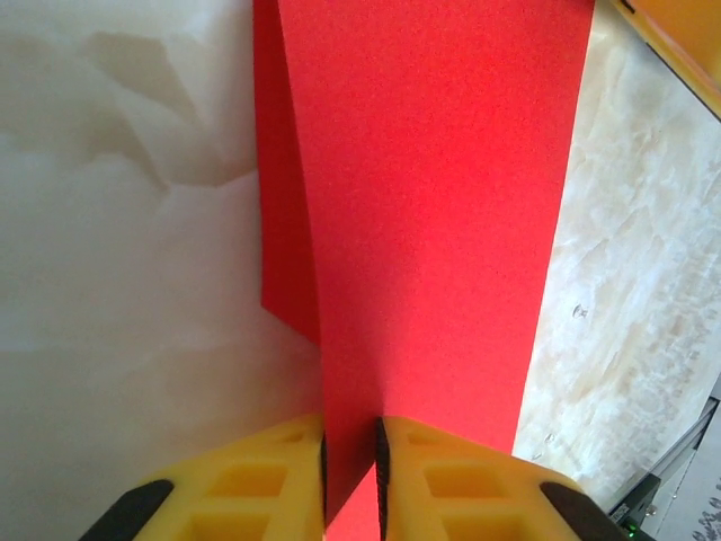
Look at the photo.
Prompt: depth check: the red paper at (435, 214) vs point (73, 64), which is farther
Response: The red paper at (435, 214)

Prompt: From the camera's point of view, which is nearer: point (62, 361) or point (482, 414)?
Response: Point (62, 361)

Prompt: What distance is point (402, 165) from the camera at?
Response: 0.092 meters

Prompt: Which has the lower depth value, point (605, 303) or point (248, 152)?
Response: Point (248, 152)

